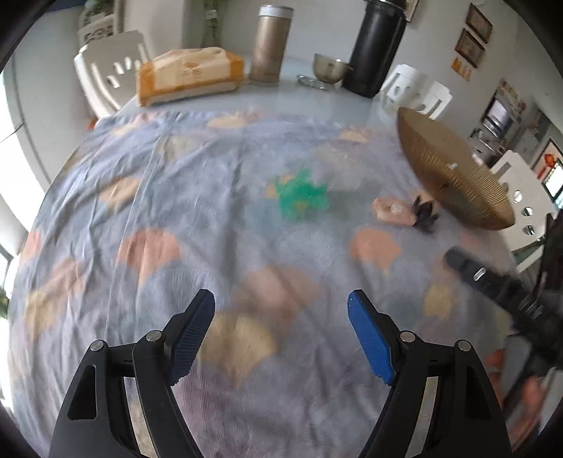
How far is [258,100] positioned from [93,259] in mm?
340

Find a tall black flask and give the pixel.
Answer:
[377,46]

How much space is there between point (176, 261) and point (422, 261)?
0.731 feet

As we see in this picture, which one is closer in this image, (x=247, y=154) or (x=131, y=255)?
(x=131, y=255)

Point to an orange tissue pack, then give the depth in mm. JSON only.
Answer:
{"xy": [187, 76], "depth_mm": 266}

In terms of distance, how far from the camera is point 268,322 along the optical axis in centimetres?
13.0

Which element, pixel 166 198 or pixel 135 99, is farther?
pixel 135 99

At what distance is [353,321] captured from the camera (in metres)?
0.103

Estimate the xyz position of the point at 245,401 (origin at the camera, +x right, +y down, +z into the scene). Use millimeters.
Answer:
(-20, 97, 99)

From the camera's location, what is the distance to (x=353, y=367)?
0.120m

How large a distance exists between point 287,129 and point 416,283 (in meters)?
0.244

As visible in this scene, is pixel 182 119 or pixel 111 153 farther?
pixel 182 119

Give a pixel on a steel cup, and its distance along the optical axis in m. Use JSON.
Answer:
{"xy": [329, 67], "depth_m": 0.447}

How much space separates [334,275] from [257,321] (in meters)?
0.068

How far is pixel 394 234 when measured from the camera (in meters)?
0.196

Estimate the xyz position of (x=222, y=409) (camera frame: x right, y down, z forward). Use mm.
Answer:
(-33, 101, 93)

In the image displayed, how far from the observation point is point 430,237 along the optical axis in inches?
8.15

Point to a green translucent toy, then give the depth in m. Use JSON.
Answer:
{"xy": [302, 197], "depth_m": 0.181}

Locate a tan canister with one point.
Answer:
(271,44)

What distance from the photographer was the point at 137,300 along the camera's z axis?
0.118 metres

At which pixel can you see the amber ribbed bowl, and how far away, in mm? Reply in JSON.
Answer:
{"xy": [454, 176], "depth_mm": 173}

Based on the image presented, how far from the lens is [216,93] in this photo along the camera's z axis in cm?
32.3

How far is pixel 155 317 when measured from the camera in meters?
0.115
